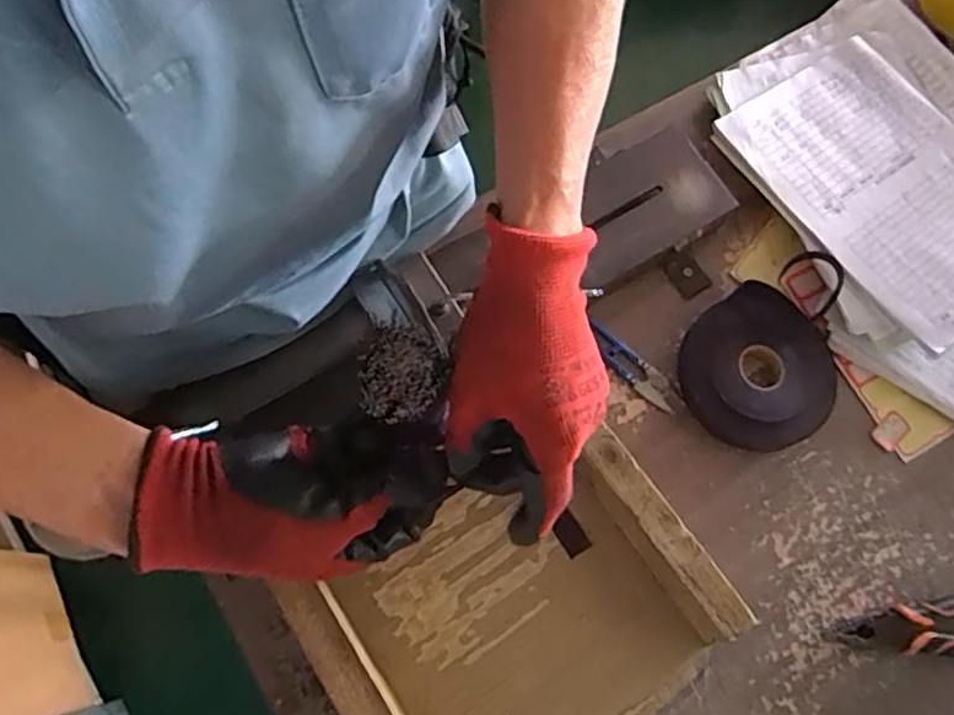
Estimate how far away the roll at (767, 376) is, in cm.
65.2
